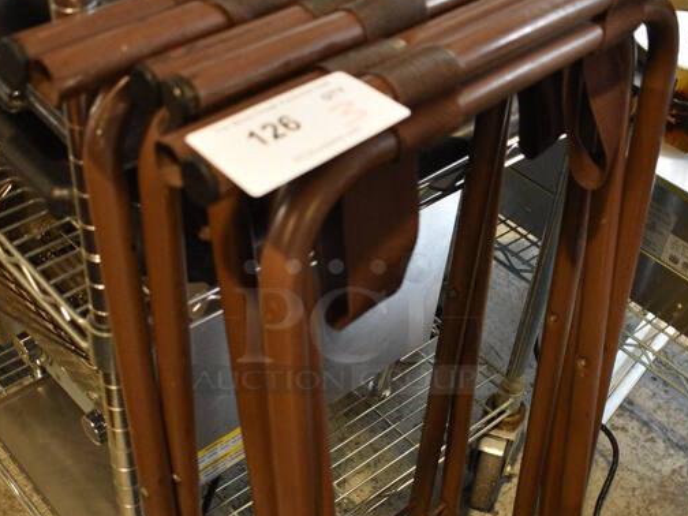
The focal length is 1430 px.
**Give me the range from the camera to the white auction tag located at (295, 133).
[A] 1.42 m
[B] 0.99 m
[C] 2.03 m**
B

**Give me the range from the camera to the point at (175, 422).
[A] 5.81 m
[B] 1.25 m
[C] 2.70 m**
B

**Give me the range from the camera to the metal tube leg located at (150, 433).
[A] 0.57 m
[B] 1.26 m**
B

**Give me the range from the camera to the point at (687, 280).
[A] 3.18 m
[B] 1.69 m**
B

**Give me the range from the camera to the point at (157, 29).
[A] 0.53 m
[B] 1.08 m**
B

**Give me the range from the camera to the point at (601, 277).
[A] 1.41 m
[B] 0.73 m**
A

